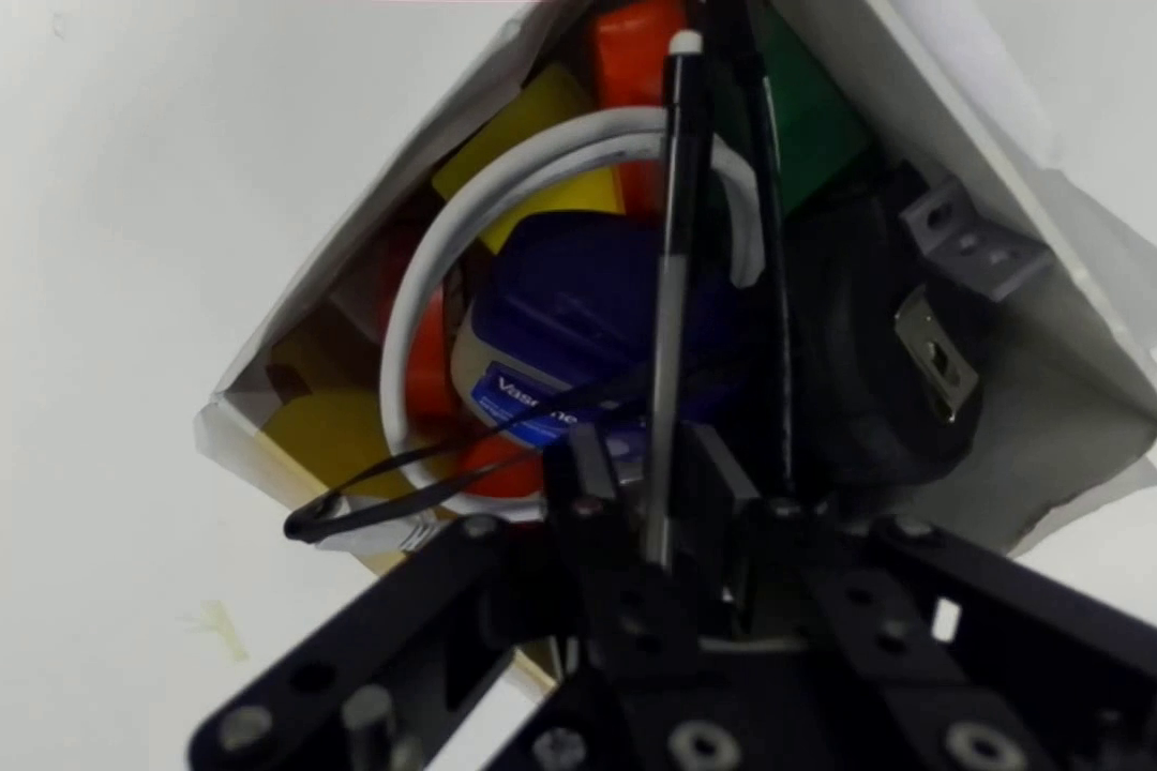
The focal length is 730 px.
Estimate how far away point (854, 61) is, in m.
0.177
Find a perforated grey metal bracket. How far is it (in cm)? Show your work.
Position in the image: (982, 255)
Endpoints: (915, 201), (1026, 283)
Size in the image = √((1026 − 915)² + (283 − 201)²) = 138 px
Physical size ≈ 3.1 cm
Distance = focal length × physical size / size in the image = 730 × 3.1 / 138 = 16.4 cm
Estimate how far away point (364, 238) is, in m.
0.221
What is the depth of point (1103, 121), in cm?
23.8
